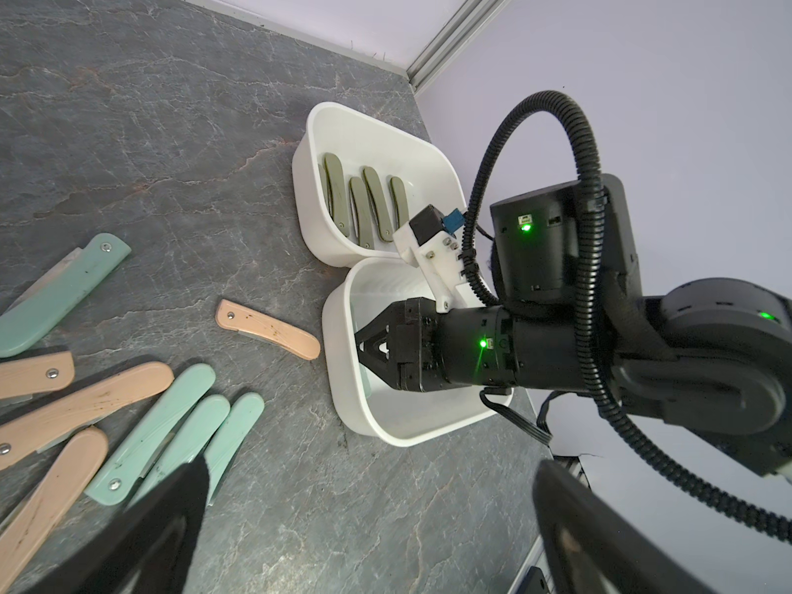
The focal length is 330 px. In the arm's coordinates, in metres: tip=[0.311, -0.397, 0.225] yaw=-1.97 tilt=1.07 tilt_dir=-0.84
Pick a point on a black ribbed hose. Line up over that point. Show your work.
Black ribbed hose: at (585, 320)
Going straight down, the gripper lands at: (187, 470)
Offset right in the image ≈ 0.112 m
Offset up in the image ≈ 0.061 m
Image right, in the arm's axes = (cos(yaw), sin(yaw)) = (cos(-1.97), sin(-1.97)) = (-0.389, -0.921)
Image up, in the arm's axes = (-sin(yaw), cos(yaw)) = (0.921, -0.389)
Move = offset right × image right + offset up × image up = 0.112 × (-0.389, -0.921) + 0.061 × (0.921, -0.389) = (0.013, -0.127) m
Target = tip + move = (0.311, -0.397) + (0.013, -0.127) = (0.324, -0.524) m
Length of the move = √(0.013² + (-0.127)²) = 0.128 m
Lined up before the move (within 0.02 m)? 0.128 ≥ 0.02, so no
